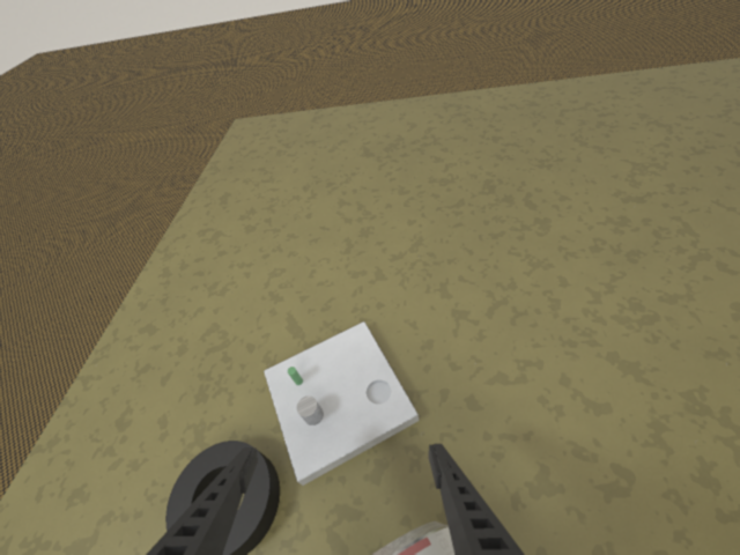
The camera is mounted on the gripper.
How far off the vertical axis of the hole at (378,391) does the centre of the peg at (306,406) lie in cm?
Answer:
5 centimeters
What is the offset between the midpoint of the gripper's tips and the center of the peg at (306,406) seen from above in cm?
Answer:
5 centimeters
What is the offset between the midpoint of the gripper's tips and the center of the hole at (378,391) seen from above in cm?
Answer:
5 centimeters
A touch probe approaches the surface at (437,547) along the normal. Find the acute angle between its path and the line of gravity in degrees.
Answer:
48 degrees
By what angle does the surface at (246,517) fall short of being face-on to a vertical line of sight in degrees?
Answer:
0 degrees
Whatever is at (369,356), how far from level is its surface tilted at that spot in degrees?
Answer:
0 degrees
